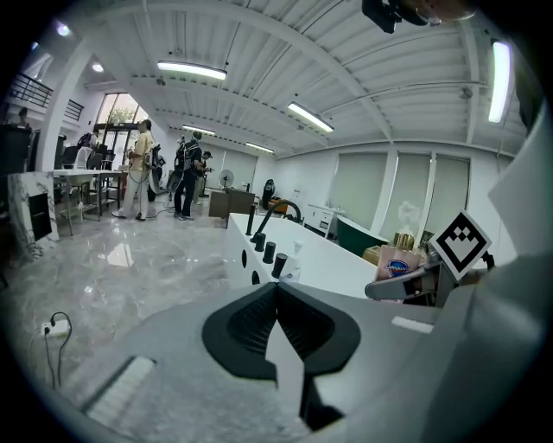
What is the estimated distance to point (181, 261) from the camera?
116.2 cm

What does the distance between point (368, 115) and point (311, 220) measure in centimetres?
298.6

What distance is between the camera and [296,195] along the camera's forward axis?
5.03 meters

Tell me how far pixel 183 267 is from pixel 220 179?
474.1cm

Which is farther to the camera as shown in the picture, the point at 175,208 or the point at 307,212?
the point at 307,212

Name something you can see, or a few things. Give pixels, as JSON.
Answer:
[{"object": "bottle", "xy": [399, 261]}]

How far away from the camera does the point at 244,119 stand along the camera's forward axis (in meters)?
3.47

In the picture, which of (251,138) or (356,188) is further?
(251,138)

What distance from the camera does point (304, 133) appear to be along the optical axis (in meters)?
3.29

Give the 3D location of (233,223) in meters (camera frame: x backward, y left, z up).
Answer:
(-1.058, 0.347, -0.037)

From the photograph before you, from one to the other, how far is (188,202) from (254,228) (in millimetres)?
2305

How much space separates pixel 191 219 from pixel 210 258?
4.946ft

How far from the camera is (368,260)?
143.8cm

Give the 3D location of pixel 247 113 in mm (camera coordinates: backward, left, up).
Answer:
(-3090, 792, 3008)

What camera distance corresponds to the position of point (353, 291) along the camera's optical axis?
0.45 meters

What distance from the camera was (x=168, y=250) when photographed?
1258 mm

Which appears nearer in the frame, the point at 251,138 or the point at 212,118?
the point at 212,118

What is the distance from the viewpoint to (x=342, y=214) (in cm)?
335.9
